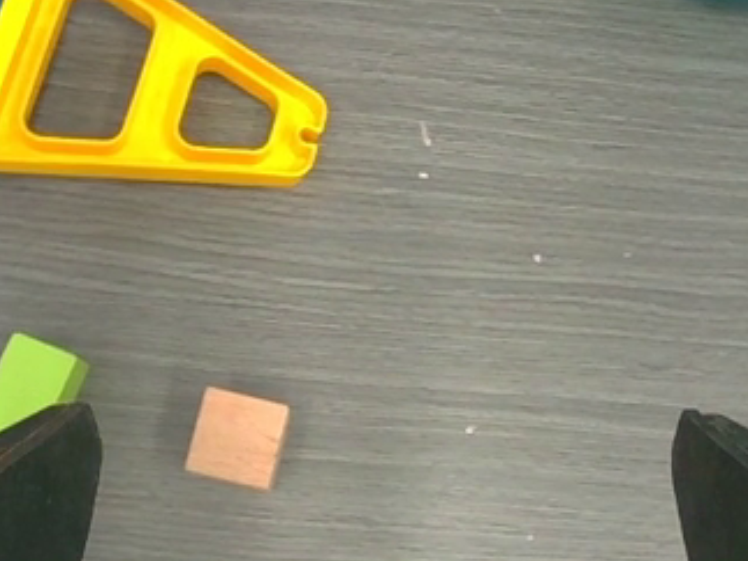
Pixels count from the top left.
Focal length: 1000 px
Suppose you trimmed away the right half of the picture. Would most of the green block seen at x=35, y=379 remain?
Yes
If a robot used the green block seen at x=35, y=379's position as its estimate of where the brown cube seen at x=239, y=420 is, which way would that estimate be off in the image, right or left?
Left
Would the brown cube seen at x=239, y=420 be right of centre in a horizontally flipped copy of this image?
Yes
